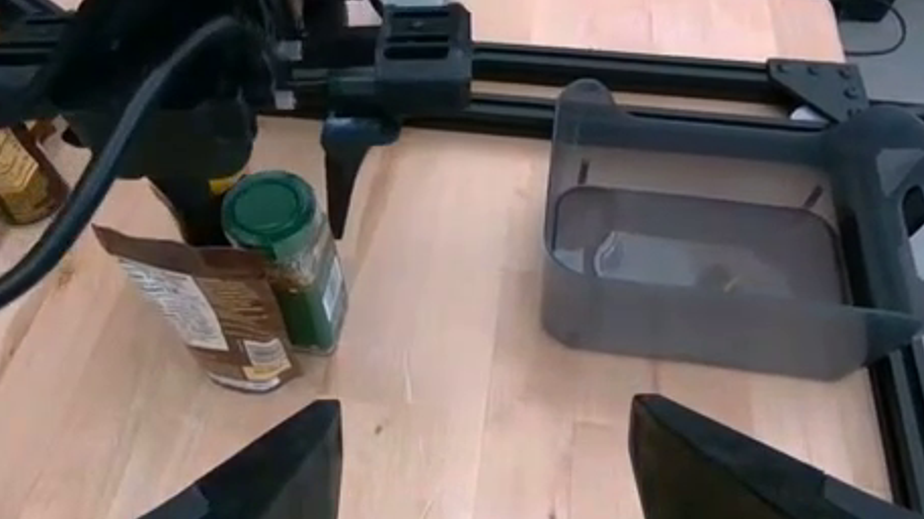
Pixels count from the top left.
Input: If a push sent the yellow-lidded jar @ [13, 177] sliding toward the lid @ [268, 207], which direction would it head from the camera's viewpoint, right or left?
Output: right
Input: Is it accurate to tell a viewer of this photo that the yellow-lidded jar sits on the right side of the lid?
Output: no
